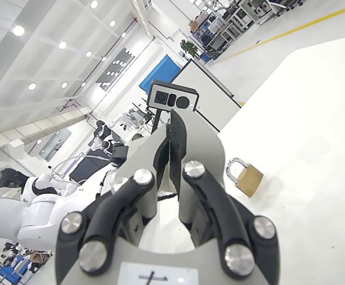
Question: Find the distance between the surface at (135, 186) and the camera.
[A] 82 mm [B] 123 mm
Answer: [A]

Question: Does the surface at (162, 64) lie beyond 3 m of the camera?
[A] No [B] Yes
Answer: [A]

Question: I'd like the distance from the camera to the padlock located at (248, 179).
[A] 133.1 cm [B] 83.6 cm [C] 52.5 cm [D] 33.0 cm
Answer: [D]

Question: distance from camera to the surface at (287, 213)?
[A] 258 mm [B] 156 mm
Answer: [A]

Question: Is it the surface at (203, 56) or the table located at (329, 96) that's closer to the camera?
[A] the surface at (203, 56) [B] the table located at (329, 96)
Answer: [B]

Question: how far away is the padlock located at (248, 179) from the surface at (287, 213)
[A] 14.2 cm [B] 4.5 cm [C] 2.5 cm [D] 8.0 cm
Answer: [D]

